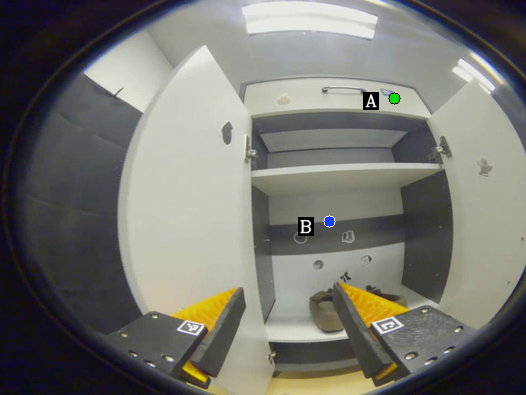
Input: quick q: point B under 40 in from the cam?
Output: yes
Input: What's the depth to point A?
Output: 10.3 in
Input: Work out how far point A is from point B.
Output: 16.5 in
